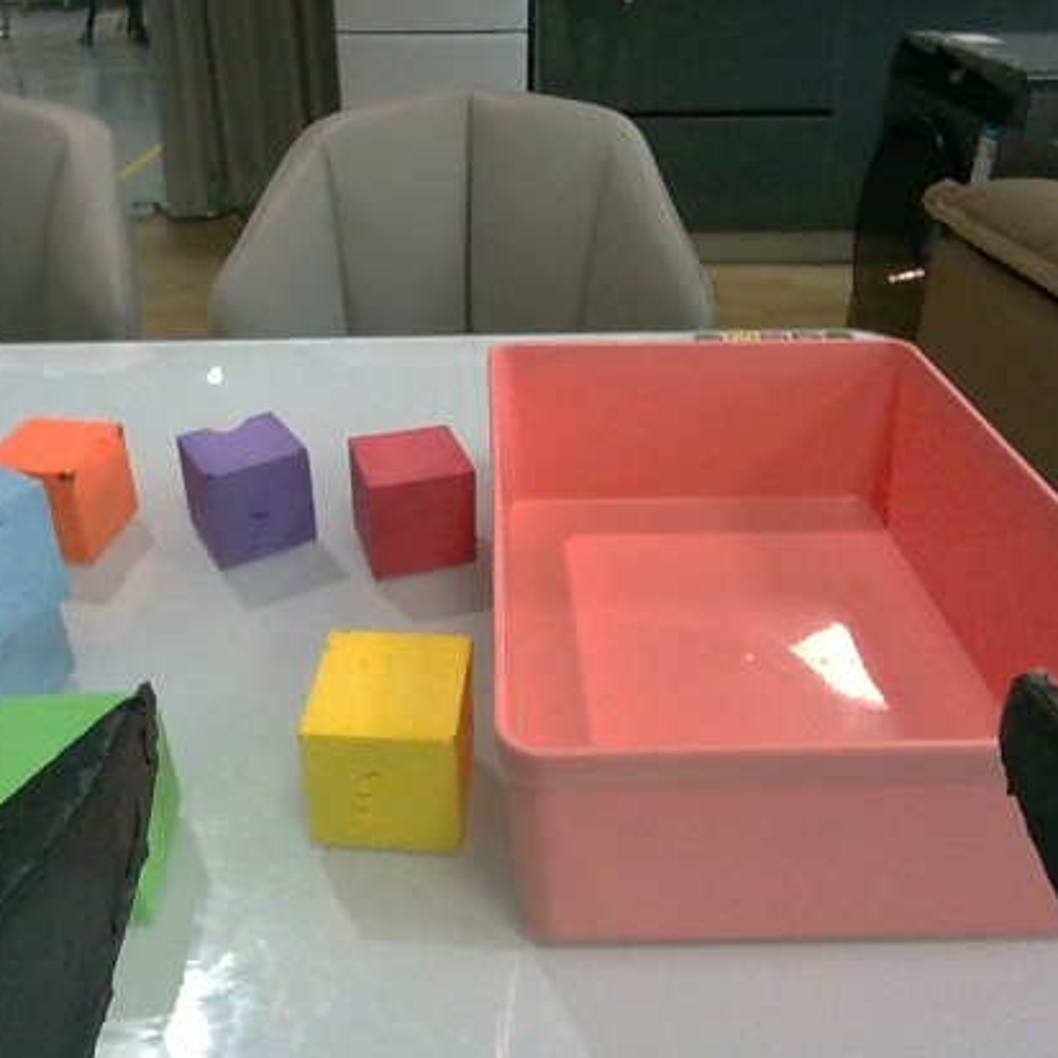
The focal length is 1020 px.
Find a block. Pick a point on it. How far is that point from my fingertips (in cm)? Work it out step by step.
Where the fingertips would meet: at (534, 710), depth ≈ 10.0 cm
Block: at (388, 710), depth ≈ 38.9 cm
Forward = object depth - fingertip depth = 38.9 - 10.0 = 28.9 cm
Right of the fingertips ≈ -3.3 cm
Down from the fingertips ≈ 6.5 cm
Straight-line distance = √(forward² + right² + down²) = √(28.9² + (-3.3)² + 6.5²) = 29.8 cm
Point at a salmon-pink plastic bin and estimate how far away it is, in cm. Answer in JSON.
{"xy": [780, 569], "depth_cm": 56.6}
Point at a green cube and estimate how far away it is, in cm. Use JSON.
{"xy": [29, 731], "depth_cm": 37.8}
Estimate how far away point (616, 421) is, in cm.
61.1
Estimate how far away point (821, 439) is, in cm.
61.2
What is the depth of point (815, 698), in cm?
48.0
